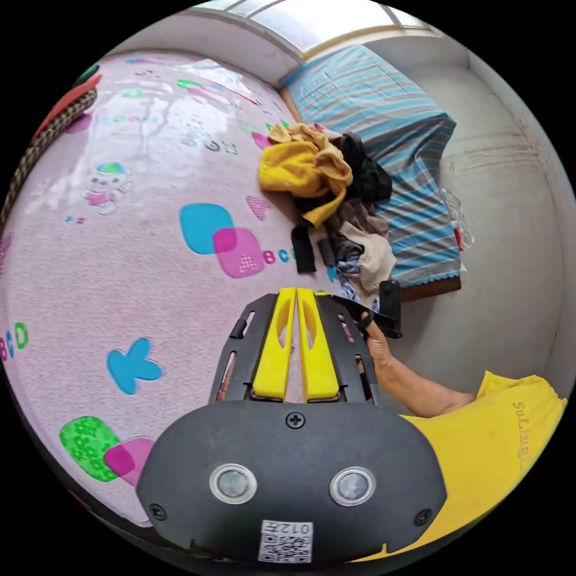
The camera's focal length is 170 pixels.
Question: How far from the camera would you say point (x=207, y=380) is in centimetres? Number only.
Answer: 27.0

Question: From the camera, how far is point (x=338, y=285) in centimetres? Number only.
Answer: 76.5

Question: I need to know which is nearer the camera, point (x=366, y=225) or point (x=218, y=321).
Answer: point (x=218, y=321)

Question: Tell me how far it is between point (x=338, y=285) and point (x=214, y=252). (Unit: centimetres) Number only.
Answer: 57.7

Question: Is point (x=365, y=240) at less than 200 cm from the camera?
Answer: Yes

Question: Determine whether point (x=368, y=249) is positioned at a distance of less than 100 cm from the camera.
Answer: Yes

